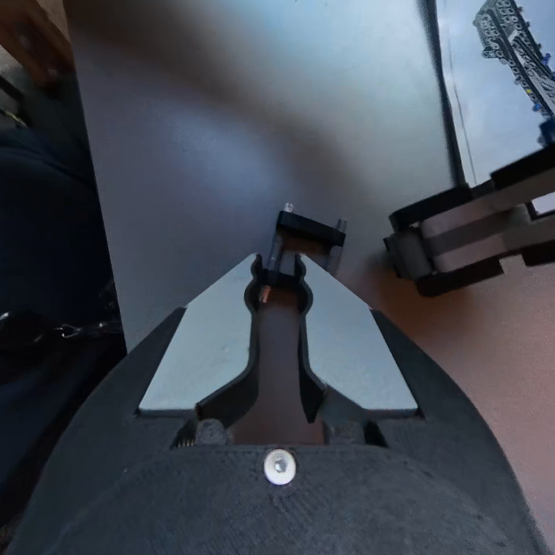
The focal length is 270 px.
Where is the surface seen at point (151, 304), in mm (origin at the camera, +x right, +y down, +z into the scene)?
(-71, 16, 151)

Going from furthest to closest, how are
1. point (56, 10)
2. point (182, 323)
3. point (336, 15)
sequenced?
point (56, 10) > point (336, 15) > point (182, 323)

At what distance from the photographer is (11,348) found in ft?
0.602

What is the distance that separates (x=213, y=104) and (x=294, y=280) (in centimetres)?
11.7

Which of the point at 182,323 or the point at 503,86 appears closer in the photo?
the point at 182,323

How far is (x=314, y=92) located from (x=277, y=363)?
16.3 cm

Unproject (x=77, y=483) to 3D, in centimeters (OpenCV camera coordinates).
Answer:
(-3.8, 3.9, 5.0)

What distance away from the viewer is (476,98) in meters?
0.166

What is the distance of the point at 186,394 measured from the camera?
6.6 cm

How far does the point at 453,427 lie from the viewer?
0.195 feet

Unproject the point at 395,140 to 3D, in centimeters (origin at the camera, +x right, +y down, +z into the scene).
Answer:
(7.1, -8.3, 16.5)

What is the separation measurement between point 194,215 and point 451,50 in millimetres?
187

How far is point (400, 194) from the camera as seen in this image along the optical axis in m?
0.161

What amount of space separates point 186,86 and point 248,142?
1.99 inches

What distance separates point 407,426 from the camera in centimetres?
6.0

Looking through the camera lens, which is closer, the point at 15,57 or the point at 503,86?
the point at 503,86

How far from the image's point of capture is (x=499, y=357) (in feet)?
0.504

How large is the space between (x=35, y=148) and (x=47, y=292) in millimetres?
215

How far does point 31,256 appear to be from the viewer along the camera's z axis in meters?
0.207

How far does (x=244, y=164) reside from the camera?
0.526 feet

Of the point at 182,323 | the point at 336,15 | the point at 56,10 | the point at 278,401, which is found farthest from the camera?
the point at 56,10

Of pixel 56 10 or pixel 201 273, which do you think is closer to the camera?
pixel 201 273

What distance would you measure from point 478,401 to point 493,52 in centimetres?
21.2
